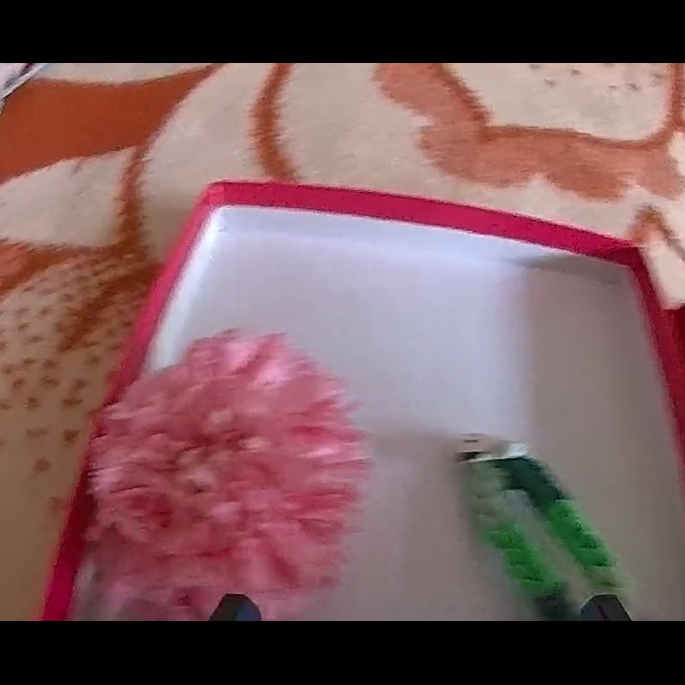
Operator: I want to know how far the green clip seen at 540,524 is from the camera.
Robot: 0.174 metres
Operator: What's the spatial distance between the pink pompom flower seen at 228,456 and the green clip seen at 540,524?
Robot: 0.103 metres
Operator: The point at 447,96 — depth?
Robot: 0.364 metres
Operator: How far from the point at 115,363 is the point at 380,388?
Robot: 0.110 metres
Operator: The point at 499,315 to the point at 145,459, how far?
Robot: 0.165 metres
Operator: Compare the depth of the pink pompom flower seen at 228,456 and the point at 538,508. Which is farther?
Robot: the point at 538,508
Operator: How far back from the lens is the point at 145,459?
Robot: 0.154 metres
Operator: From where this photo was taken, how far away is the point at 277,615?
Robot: 0.134 metres
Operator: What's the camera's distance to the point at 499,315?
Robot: 0.251 metres
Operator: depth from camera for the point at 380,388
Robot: 0.222 metres
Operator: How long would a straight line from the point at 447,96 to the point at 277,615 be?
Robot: 0.341 metres
